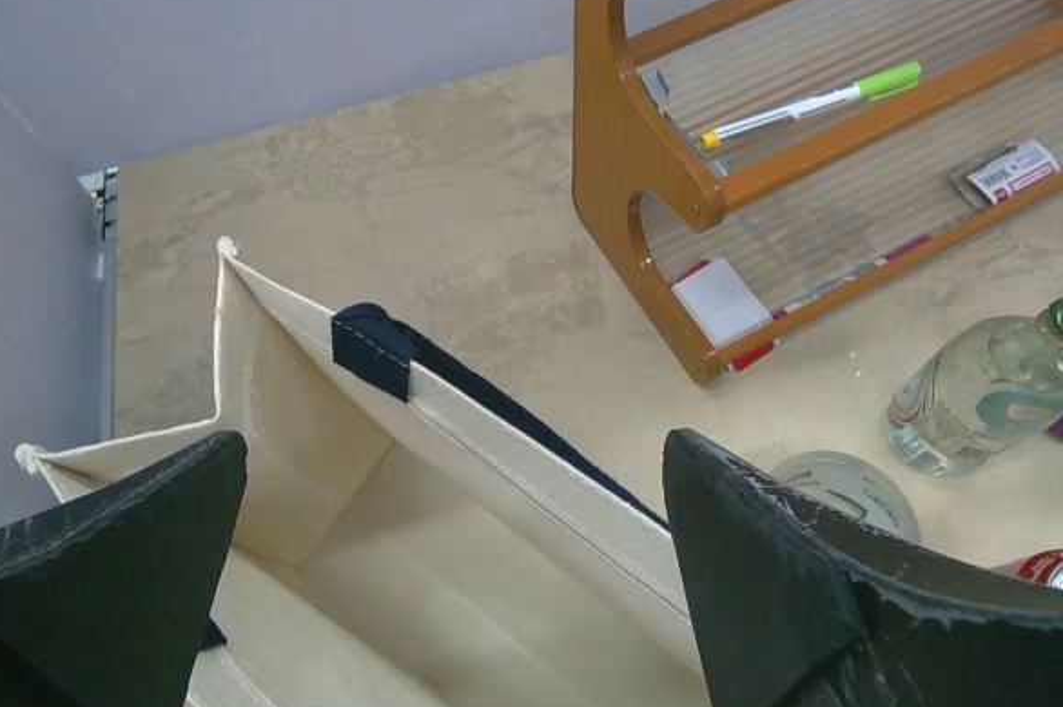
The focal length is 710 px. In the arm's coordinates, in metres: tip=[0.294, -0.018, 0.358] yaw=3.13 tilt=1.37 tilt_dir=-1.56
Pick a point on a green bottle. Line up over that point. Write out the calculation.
Green bottle: at (987, 392)
Where the gripper would land: (532, 643)
Gap right in the picture ≈ 0.253 m
Gap up in the picture ≈ 0.106 m
Picture right, in the arm's axes = (cos(yaw), sin(yaw)) = (cos(3.13), sin(3.13)) = (-1.000, 0.012)
Picture up, in the arm's axes = (-sin(yaw), cos(yaw)) = (-0.012, -1.000)
Move = gap right × picture right + gap up × picture up = 0.253 × (-1.000, 0.012) + 0.106 × (-0.012, -1.000) = (-0.254, -0.103) m
New position = tip + move = (0.294, -0.018) + (-0.254, -0.103) = (0.040, -0.121) m
Distance to move = √((-0.254)² + (-0.103)²) = 0.274 m
Lined up already (within 0.02 m)? 0.274 ≥ 0.02, so no
